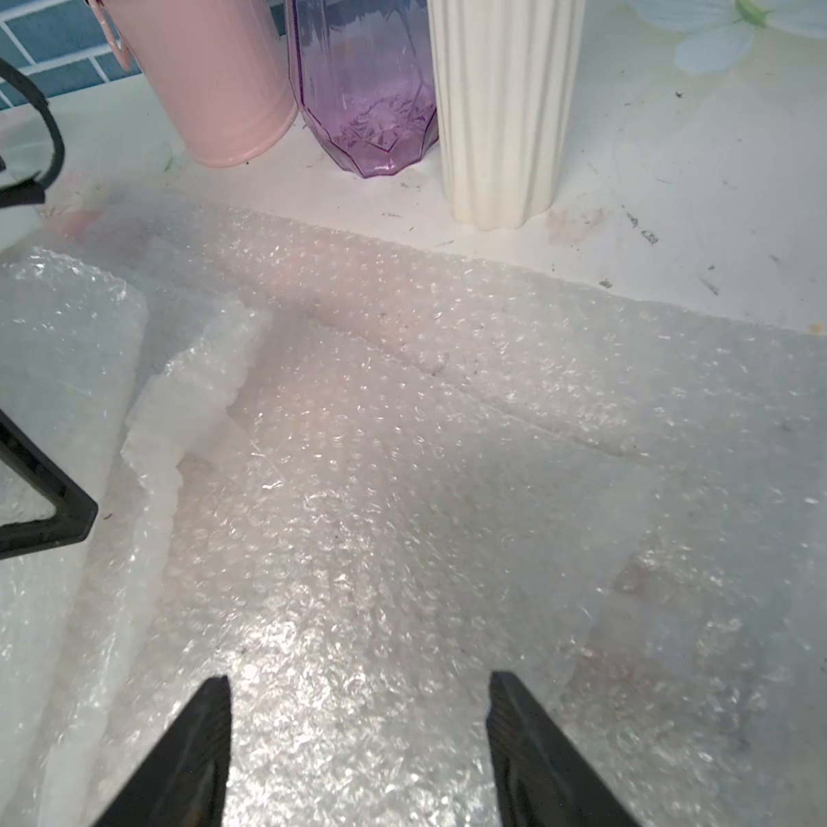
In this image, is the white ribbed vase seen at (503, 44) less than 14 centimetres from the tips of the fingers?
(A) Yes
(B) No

B

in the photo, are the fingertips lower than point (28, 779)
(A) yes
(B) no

B

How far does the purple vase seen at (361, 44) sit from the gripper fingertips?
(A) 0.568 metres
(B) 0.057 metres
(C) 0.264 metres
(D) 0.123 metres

C

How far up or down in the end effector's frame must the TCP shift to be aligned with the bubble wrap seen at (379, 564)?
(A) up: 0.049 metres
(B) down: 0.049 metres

B

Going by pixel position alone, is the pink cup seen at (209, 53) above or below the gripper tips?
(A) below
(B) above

B

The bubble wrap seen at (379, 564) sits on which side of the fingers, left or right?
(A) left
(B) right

B

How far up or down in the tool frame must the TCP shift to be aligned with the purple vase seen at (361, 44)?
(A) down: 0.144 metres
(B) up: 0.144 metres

B

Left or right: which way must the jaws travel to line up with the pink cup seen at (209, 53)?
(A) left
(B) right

A

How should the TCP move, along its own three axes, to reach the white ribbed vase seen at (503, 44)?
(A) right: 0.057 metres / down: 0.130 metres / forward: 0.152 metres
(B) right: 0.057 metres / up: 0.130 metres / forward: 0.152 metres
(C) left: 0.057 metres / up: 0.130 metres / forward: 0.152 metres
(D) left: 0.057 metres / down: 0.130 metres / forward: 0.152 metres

B

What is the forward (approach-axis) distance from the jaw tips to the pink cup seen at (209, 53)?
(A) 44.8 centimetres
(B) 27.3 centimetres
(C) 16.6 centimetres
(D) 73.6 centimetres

B

